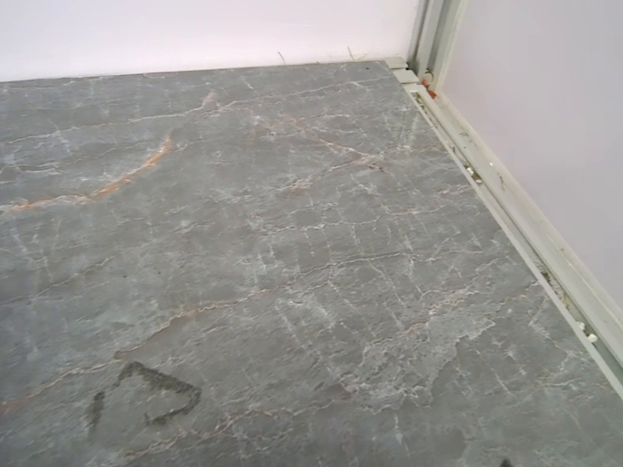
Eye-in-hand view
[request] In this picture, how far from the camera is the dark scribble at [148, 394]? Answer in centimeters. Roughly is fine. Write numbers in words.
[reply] Nineteen centimetres
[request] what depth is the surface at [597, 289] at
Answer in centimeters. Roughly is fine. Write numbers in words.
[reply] Twenty-seven centimetres
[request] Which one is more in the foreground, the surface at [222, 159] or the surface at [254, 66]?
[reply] The surface at [222, 159]
